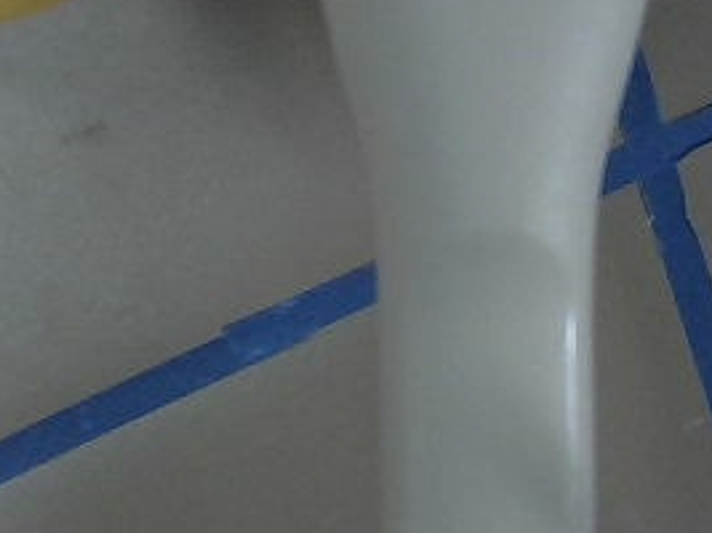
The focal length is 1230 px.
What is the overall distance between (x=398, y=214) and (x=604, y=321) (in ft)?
0.55

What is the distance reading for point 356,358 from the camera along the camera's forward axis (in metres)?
0.28

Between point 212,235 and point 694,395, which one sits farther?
point 694,395

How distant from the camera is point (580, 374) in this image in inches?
5.22

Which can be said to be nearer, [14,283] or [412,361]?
[412,361]

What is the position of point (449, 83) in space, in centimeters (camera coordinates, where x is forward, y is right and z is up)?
(12.6, 1.0, 1.9)

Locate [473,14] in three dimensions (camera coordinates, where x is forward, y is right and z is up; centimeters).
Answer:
(12.4, 1.2, 2.6)

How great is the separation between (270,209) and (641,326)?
96 millimetres

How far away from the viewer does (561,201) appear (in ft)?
0.43

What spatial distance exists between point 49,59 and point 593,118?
5.49 inches

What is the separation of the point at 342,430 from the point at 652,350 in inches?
3.03

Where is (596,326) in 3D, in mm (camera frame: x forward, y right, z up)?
(291, 57, -14)

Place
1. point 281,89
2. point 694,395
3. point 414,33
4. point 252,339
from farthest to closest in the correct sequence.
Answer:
point 694,395 → point 252,339 → point 281,89 → point 414,33

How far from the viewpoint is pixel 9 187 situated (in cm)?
24.7

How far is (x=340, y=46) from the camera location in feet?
0.44

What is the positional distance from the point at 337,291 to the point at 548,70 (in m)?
0.15

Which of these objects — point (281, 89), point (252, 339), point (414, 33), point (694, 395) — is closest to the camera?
point (414, 33)

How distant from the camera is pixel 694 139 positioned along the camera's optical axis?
10.93 inches

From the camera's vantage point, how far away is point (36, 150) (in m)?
0.24

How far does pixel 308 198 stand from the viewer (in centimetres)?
26.2

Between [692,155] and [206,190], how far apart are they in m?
0.11

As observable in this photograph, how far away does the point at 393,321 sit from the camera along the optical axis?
0.443 feet

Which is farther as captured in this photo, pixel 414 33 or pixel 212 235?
pixel 212 235
